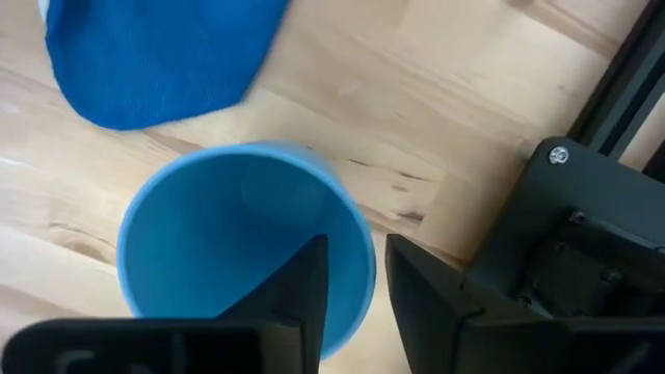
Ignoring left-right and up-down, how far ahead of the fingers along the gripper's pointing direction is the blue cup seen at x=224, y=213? I'd say 58 mm.
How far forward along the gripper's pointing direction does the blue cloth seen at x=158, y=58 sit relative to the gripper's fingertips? Roughly 88 mm ahead of the tips.
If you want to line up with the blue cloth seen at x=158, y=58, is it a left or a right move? Left!
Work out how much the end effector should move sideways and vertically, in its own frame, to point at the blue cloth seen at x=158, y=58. Move 99 mm to the left and 58 mm up.
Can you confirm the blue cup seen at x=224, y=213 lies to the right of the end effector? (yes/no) No
